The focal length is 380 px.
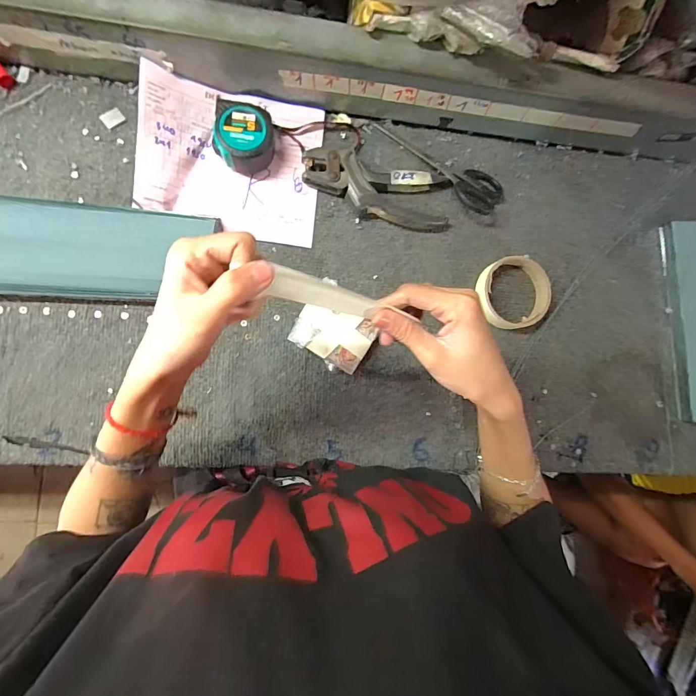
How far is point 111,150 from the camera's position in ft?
1.352

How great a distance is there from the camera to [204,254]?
0.218 metres

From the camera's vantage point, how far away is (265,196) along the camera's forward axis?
43.4 centimetres

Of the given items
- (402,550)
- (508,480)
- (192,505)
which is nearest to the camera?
(402,550)

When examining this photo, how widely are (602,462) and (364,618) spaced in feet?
1.371

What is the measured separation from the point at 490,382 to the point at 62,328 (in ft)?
1.389

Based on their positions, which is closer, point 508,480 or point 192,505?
point 192,505

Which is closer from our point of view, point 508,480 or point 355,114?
point 508,480

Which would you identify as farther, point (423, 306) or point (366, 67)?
point (366, 67)

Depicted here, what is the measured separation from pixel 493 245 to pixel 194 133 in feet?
1.216

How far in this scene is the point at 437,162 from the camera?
46.2 cm

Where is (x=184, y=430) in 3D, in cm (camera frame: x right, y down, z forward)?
(-17.7, 8.9, 40.8)

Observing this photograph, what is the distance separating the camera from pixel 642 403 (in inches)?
19.01

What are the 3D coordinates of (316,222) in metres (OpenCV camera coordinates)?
(-0.037, -0.147, 0.442)

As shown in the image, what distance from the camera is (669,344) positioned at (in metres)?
0.488

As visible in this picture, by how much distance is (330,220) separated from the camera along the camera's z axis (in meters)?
0.444

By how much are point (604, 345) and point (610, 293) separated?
6.7 centimetres

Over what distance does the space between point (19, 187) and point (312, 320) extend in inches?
13.17

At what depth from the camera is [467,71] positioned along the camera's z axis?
0.391 metres

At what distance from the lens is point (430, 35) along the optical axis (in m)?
0.369

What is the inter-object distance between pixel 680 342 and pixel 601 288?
0.123m

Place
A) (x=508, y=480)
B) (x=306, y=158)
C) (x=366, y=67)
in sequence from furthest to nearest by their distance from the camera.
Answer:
(x=306, y=158)
(x=366, y=67)
(x=508, y=480)

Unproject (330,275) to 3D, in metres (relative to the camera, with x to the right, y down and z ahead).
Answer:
(-0.021, -0.084, 0.439)
